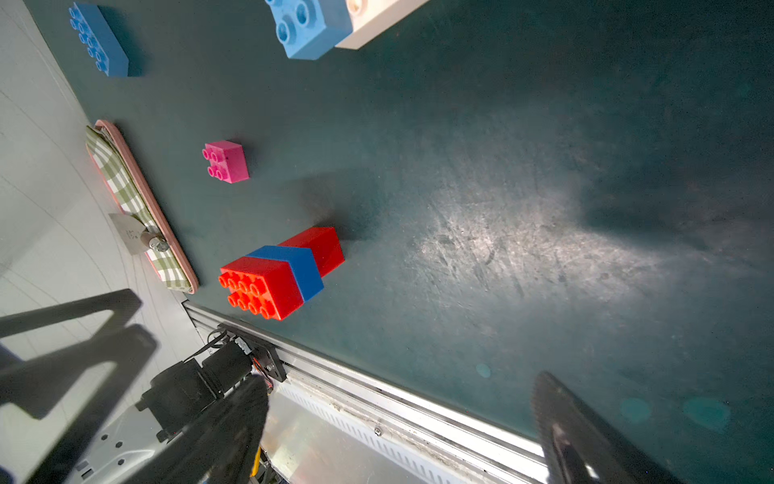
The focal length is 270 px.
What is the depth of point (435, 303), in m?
0.204
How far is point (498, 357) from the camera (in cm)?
18.9
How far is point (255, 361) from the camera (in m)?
0.465
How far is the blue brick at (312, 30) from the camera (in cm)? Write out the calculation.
Physical span ≈ 3.9 cm
Opposite edges: (275, 30), (352, 30)
Span in pixels = 352 − 275 = 77 px
Depth = focal length × physical span / span in pixels = 270 × 3.9 / 77 = 13.7 cm
